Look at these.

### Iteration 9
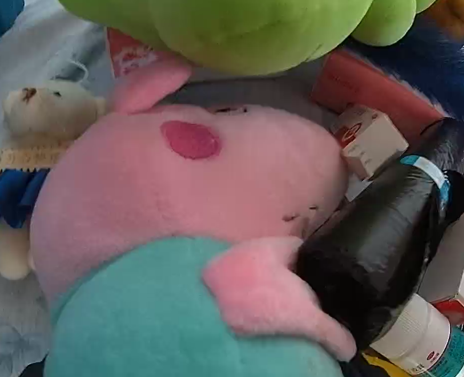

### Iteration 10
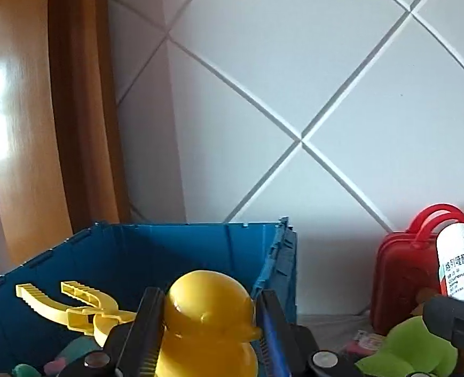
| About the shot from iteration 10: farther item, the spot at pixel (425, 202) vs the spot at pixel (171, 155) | The spot at pixel (171, 155). |
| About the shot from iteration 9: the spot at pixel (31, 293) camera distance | 4.5 inches. |

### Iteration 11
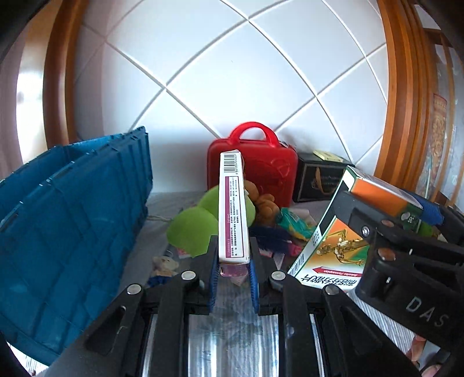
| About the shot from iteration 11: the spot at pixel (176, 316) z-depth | 2.0 inches. |
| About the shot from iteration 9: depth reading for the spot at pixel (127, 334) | 2.4 inches. |
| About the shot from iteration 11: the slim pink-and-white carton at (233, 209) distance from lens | 4.8 inches. |
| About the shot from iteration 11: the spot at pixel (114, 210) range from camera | 11.1 inches. |
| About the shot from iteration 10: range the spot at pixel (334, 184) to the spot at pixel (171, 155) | 15.6 inches. |
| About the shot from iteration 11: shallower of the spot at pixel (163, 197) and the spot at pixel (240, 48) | The spot at pixel (240, 48). |
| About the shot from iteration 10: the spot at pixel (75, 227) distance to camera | 29.4 inches. |
